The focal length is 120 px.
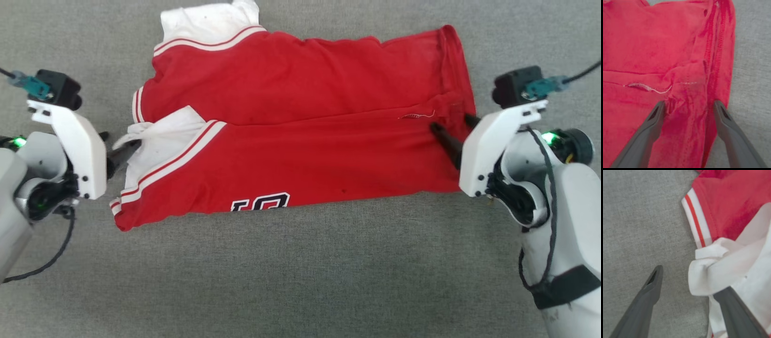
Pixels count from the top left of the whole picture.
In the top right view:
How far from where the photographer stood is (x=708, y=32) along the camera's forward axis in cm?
11.7

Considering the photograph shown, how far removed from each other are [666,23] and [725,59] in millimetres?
73

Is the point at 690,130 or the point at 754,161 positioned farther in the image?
the point at 690,130

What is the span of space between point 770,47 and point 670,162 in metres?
0.139

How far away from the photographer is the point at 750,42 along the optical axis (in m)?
0.121

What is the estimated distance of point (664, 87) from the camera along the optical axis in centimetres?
10.8

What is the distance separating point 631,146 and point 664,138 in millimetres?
40

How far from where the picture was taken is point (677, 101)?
96mm

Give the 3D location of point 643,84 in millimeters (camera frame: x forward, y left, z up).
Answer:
(112, 41, -1)

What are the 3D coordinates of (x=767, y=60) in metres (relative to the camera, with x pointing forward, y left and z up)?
(0.114, -0.076, 0.023)

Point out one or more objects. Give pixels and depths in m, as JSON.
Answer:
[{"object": "loose red hem", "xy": [710, 69], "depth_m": 0.110}]

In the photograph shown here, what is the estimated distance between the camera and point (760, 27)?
126 millimetres

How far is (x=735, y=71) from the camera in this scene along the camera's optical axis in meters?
0.114

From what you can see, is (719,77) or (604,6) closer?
(719,77)

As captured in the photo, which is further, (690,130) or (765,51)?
(765,51)

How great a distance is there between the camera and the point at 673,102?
9.8 centimetres

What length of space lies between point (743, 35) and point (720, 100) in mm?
74

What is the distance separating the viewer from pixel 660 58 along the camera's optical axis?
11.9 cm
